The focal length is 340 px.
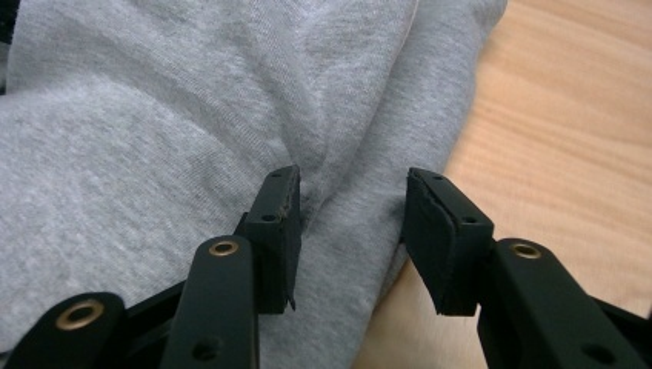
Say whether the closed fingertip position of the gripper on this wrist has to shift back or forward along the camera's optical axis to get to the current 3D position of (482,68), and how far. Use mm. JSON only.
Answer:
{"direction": "forward", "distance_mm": 38}

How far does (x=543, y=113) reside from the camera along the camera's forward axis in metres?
0.139

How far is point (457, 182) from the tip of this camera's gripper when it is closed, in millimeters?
39

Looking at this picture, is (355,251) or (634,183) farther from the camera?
(634,183)

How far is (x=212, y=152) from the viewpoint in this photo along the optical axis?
99mm

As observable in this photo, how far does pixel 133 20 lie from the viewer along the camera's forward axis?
0.122m

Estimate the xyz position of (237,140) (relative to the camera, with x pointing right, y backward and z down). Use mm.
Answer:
(-26, -101, -13)

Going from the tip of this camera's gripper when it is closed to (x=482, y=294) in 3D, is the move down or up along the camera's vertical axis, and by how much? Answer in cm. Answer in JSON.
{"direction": "down", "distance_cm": 1.7}

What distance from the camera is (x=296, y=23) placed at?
121 millimetres

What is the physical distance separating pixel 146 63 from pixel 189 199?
0.059 m

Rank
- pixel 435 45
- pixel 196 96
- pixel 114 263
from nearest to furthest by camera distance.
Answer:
pixel 114 263
pixel 196 96
pixel 435 45

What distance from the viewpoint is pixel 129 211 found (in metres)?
0.093

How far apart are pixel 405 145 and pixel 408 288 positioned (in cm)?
4.5

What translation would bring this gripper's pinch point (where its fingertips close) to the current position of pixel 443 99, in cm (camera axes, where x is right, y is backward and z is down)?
(3.3, -0.6, -3.7)

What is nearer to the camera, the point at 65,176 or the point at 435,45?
the point at 65,176

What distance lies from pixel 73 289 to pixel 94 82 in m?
0.065

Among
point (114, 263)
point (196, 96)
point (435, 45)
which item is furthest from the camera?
point (435, 45)

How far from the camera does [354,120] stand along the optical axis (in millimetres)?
99

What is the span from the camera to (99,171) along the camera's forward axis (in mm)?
96

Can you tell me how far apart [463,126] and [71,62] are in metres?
0.140

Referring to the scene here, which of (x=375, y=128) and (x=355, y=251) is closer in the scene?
(x=355, y=251)

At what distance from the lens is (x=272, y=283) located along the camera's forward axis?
0.073 m

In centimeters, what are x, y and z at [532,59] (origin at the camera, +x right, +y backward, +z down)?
(9.6, -15.4, -5.8)

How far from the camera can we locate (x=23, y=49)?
0.104 m

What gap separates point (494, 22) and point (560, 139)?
0.206 ft

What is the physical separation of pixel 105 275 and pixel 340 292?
2.41 inches

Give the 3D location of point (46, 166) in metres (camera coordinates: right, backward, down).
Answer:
(-0.080, -0.096, -0.005)
